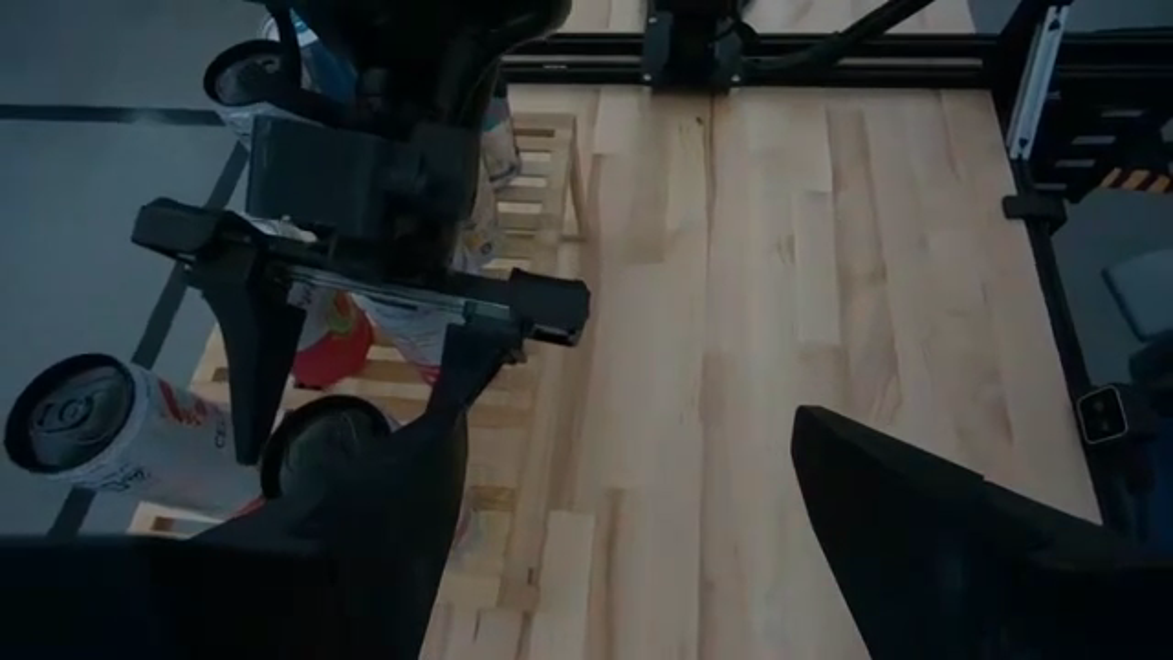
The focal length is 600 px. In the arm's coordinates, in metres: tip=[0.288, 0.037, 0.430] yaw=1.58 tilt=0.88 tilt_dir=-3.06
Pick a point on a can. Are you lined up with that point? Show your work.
Can: at (112, 431)
Where the gripper would land if it went straight down: (653, 626)
Error right in the picture ≈ -0.225 m
Error up in the picture ≈ 0.052 m
Picture right, in the arm's axes = (cos(yaw), sin(yaw)) = (cos(1.58), sin(1.58)) = (-0.009, 1.000)
Picture up, in the arm's axes = (-sin(yaw), cos(yaw)) = (-1.000, -0.009)
Move = error right * picture right + error up * picture up = -0.225 * (-0.009, 1.000) + 0.052 * (-1.000, -0.009) = (-0.050, -0.225) m
Goal = tip + move = (0.288, 0.037) + (-0.050, -0.225) = (0.238, -0.188) m
Length of the move = sqrt((-0.050)^2 + (-0.225)^2) = 0.230 m
Lined up (within 0.02 m)? 0.230 >= 0.02, so no
